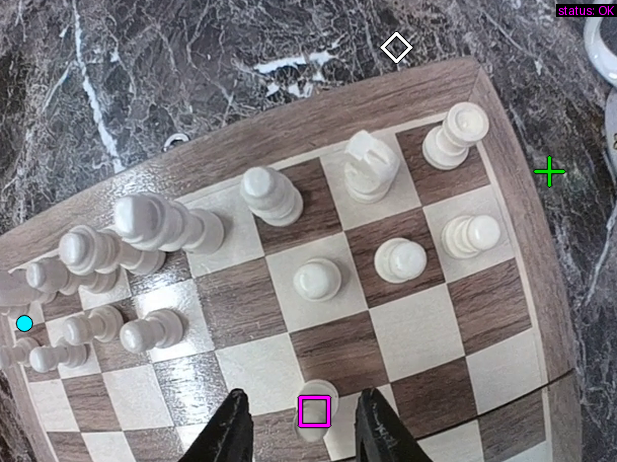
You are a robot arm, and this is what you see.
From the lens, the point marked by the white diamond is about 0.156 meters away.
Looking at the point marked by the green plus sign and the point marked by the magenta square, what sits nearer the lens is the point marked by the magenta square.
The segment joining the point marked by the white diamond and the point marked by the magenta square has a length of 0.167 meters.
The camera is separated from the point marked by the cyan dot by 0.138 meters.
